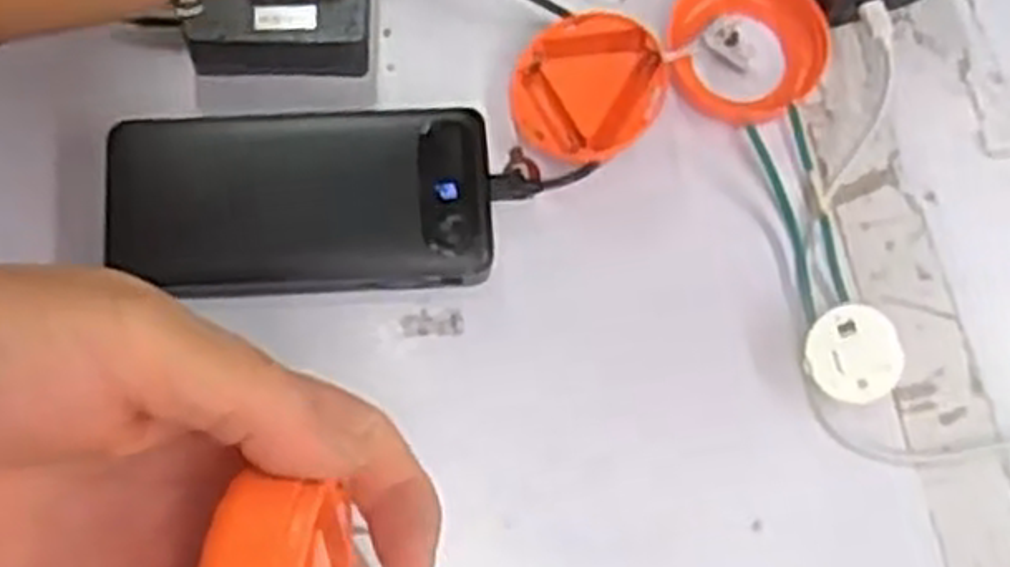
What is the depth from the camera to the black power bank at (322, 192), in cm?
50.4
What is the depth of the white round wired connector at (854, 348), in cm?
49.5
